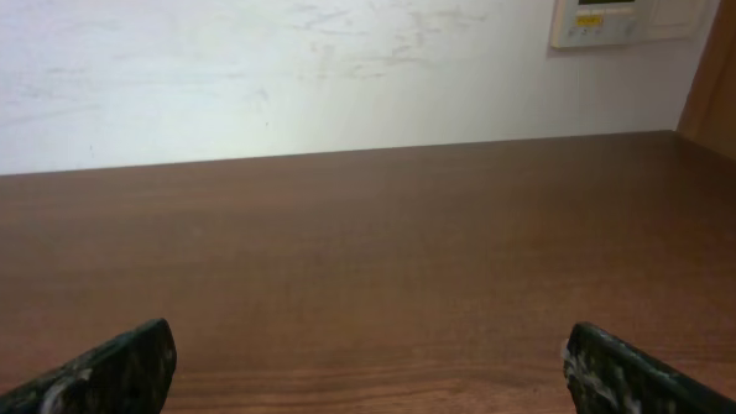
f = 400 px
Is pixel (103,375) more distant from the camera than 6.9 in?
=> No
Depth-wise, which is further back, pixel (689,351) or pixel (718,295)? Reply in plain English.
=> Pixel (718,295) lies farther out.
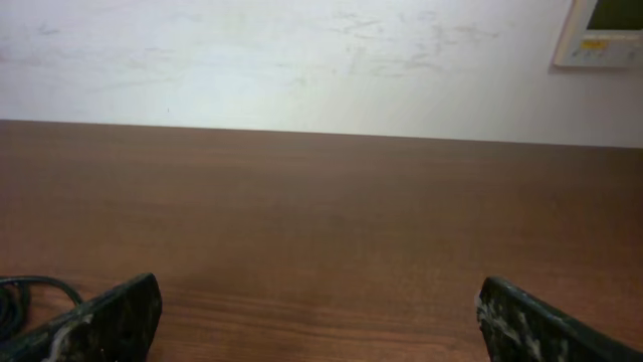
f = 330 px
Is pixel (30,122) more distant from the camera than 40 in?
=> No
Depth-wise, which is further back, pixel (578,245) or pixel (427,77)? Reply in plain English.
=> Pixel (427,77) lies farther out.
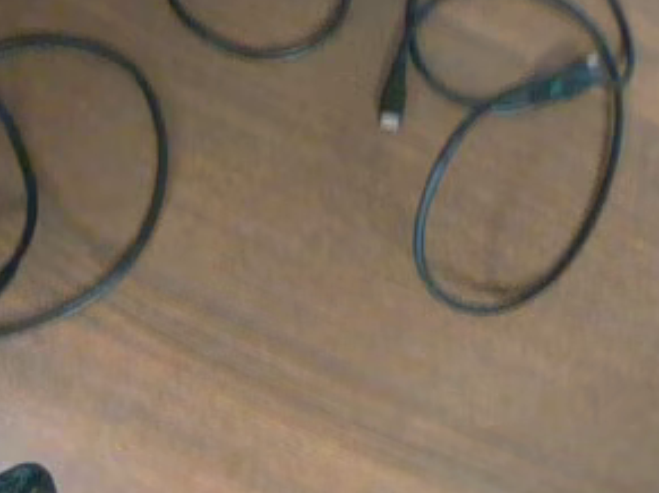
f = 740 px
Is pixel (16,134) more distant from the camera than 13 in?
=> Yes
